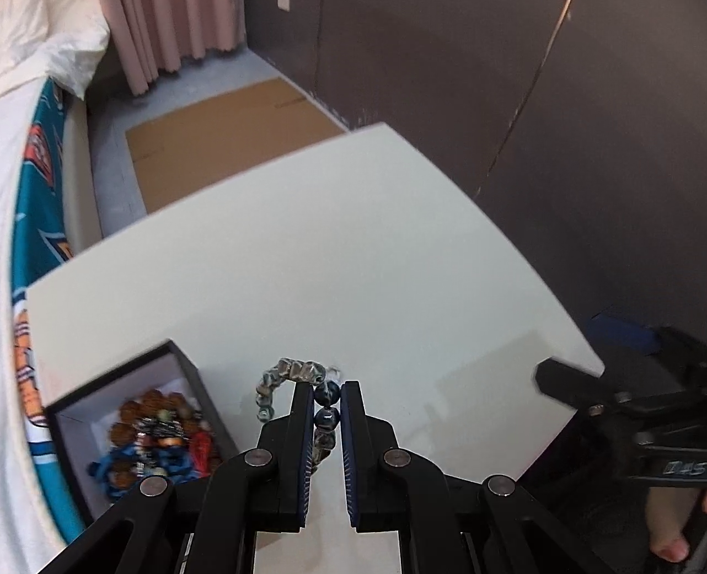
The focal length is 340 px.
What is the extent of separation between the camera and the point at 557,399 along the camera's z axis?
0.441ft

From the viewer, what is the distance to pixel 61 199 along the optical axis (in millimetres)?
468

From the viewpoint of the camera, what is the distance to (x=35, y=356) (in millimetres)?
192

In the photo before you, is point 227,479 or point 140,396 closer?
point 227,479

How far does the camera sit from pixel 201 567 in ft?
0.122

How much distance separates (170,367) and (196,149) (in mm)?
1009

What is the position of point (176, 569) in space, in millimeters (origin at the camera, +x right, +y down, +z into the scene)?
(-36, 60, 45)

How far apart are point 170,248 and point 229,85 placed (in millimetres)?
1278

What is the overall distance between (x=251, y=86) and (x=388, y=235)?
4.140ft

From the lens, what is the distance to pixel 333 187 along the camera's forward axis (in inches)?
12.57

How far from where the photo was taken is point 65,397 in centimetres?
14.1

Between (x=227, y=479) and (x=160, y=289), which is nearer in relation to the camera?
(x=227, y=479)

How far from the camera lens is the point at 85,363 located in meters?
0.202

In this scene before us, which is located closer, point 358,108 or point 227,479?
point 227,479

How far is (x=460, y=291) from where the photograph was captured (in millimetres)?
280

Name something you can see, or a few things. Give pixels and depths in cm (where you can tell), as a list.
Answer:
- dark wall [543, 86]: 47.3 cm
- box [190, 368]

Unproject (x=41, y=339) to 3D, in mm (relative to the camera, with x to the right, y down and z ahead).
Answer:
(-272, 43, 201)

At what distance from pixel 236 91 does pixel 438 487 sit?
1464 mm
